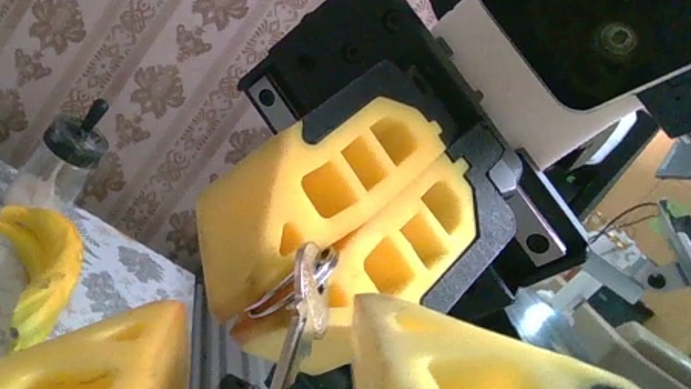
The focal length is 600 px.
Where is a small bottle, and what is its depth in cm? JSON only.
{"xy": [49, 179], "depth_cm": 59.5}
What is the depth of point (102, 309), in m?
0.577
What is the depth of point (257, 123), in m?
0.756
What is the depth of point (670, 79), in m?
0.128
